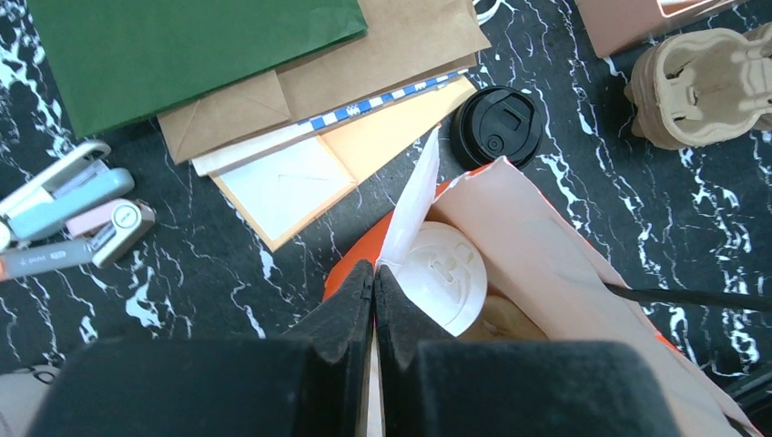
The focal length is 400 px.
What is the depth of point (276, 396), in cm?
3.1
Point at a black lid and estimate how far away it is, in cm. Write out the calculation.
Position in the image: (497, 125)
Opposite edges: (451, 129), (543, 126)
Span in pixels = √((543 - 451)² + (129 - 126)²) = 92 px
True span ≈ 8.9 cm
Distance from the camera = focal length × true span / span in pixels = 400 × 8.9 / 92 = 38.7 cm
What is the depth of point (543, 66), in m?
0.42
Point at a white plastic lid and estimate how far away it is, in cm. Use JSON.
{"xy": [441, 277], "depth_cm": 28.0}
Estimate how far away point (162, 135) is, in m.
0.38
